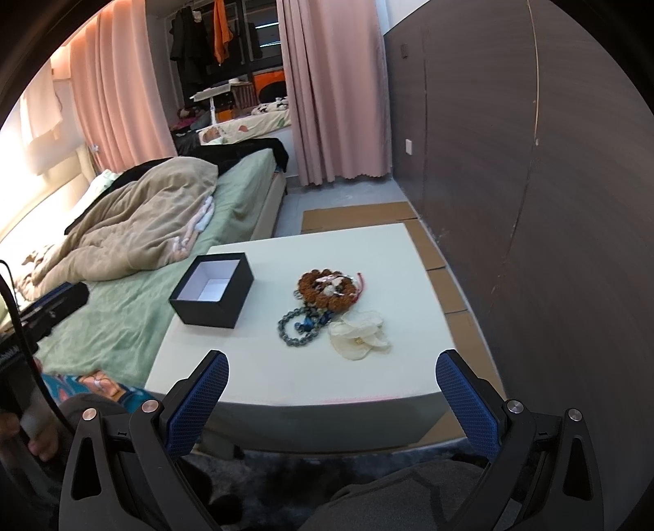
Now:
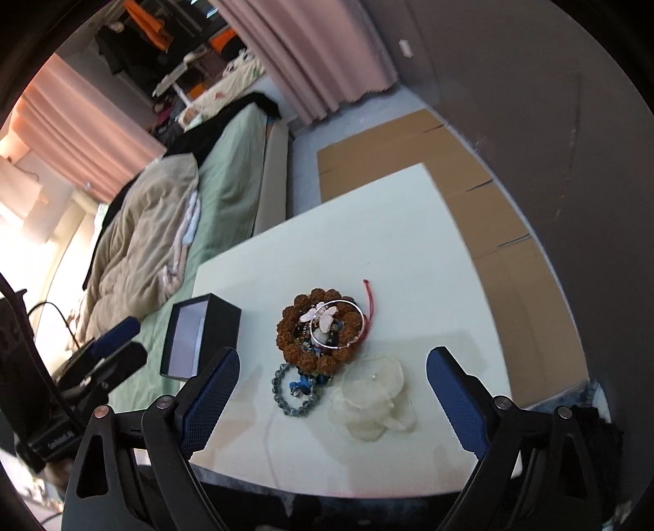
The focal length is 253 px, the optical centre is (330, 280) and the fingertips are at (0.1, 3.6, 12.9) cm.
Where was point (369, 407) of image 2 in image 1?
[363, 327]
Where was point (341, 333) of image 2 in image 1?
[345, 290]
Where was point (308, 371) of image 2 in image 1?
[322, 304]
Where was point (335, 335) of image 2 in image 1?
[341, 290]
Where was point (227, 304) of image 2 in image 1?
[248, 269]
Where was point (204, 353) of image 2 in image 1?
[228, 290]
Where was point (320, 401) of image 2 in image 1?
[317, 336]
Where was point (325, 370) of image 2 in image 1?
[334, 304]
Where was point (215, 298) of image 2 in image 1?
[245, 258]
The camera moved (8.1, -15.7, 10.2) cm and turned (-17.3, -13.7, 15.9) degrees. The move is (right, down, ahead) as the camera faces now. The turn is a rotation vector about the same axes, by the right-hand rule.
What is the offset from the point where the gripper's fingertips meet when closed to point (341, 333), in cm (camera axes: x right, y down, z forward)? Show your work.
In image 1: (345, 290)
Lens distortion: small
Corrected for the turn = (345, 290) rotated by (17.3, 13.7, -15.9) degrees = (400, 197)
Shift in y = 197 - 333 = -136 px
Pixels from centre = 197 - 280 = -83 px
Depth = (focal length · move down - pixels from centre · move ahead) / shift = (253 · (-15.7) - (-83) · 10.2) / (-136) = (-3972.1 - (-846.6)) / (-136) = -3125.5 / (-136) = 23.0 cm
Right of the camera = (x - centre x) · depth / focal length = (341 - 330) · 23.0 / 253 = 1.0 cm
Down from the camera = (y - centre y) · depth / focal length = (333 - 280) · 23.0 / 253 = 4.8 cm
From the fingertips = (right, down, depth) - fingertips = (1.0, 4.8, 23.0) - (0.1, 3.6, 12.9) = (0.9, 1.2, 10.1) cm
Between the fingers? no
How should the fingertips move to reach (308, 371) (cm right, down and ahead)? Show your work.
In image 1: (322, 304)
Lens distortion: small
Corrected for the turn = (322, 304) rotated by (17.3, 13.7, -15.9) degrees = (380, 220)
Shift in y = 220 - 371 = -151 px
Pixels from centre = 220 - 280 = -60 px
Depth = (focal length · move down - pixels from centre · move ahead) / shift = (253 · (-15.7) - (-60) · 10.2) / (-151) = (-3972.1 - (-612)) / (-151) = -3360.1 / (-151) = 22.3 cm
Right of the camera ≈ -2.0 cm
Down from the camera ≈ 8.4 cm
From the fingertips = (right, down, depth) - fingertips = (-2.0, 8.4, 22.3) - (0.1, 3.6, 12.9) = (-2.1, 4.8, 9.4) cm
Between the fingers? no
